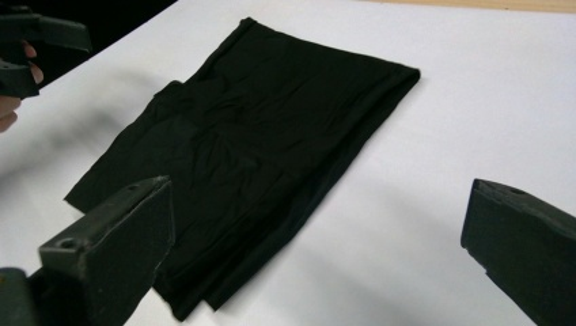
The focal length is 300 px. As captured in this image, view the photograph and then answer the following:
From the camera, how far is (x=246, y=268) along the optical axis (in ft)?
0.59

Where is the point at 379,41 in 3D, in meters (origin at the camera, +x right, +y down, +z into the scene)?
(0.097, -0.129, 0.311)

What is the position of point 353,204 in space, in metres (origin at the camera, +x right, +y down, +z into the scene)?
(0.044, 0.028, 0.197)

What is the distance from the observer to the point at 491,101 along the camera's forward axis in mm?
222

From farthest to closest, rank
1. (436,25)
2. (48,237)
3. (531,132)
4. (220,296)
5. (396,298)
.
(436,25)
(48,237)
(531,132)
(220,296)
(396,298)

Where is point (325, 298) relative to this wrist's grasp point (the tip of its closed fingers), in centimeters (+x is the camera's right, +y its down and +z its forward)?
(1.2, 6.8, 5.0)

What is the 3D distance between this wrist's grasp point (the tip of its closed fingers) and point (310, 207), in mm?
90

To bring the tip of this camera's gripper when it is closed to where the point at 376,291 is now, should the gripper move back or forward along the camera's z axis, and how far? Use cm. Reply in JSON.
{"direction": "forward", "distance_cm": 4.5}

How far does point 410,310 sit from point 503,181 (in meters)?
0.10

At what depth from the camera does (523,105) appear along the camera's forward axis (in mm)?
212

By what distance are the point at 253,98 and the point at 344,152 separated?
115 mm

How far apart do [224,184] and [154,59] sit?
0.30 m

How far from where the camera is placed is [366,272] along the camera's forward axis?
16.6cm

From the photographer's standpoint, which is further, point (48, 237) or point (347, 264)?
point (48, 237)

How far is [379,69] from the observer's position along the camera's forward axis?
25.9 centimetres

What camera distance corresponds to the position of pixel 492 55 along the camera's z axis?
254mm

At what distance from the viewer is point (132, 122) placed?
1.032 feet

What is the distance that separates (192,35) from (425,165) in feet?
1.30

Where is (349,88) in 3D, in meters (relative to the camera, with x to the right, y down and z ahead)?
(0.053, -0.064, 0.254)

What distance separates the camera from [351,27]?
1.127ft

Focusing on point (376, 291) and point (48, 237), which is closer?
point (376, 291)

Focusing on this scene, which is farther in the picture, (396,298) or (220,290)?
(220,290)

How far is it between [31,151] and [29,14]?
0.519 feet

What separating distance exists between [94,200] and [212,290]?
15.3cm

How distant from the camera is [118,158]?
28.5cm

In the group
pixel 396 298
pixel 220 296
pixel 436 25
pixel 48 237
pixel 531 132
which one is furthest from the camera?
pixel 436 25

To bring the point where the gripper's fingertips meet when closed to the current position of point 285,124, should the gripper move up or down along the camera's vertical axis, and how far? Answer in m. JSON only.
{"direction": "up", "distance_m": 0.039}
